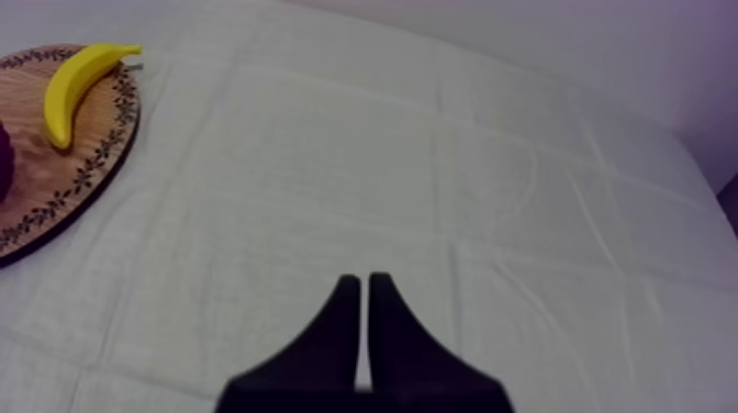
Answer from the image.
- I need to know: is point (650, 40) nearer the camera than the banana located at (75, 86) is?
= No.
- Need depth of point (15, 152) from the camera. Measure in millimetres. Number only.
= 281
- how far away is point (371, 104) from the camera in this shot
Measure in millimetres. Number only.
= 450
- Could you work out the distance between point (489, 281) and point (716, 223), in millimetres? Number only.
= 463
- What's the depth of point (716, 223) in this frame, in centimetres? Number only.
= 50.9
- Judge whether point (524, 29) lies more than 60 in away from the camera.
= No.
